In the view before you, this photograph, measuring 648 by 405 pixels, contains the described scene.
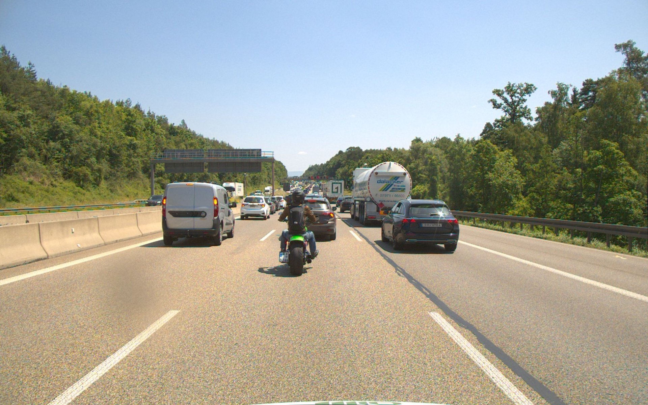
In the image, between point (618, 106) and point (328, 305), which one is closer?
point (328, 305)

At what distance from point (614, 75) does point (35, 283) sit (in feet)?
194

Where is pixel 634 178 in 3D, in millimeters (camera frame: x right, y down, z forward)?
(25101, -1655, 44788)

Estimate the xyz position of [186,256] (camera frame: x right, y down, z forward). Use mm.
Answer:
(-3651, 1401, 13918)

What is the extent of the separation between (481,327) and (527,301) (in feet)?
6.97

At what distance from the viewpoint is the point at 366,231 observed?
81.8 feet

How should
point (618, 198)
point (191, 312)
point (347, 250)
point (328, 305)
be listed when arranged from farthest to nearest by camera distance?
point (618, 198) > point (347, 250) > point (328, 305) > point (191, 312)

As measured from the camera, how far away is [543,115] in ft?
224

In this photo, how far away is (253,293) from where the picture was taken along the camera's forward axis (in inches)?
343

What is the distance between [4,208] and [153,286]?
173ft

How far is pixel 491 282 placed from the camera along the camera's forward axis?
10.1m

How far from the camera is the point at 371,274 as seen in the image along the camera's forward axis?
1106cm

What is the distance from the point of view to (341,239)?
20066mm

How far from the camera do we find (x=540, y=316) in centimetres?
721

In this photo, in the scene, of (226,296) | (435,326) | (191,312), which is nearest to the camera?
(435,326)

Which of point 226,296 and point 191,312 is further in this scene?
point 226,296

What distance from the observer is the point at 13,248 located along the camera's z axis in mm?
11710

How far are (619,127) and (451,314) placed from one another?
5478 cm

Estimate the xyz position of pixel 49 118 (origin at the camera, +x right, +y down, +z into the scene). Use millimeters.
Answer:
(-39533, -10910, 77022)

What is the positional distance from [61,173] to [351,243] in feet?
227

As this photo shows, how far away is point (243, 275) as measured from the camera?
10764 millimetres

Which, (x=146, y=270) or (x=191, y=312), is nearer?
(x=191, y=312)

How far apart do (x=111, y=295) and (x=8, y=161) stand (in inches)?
2830
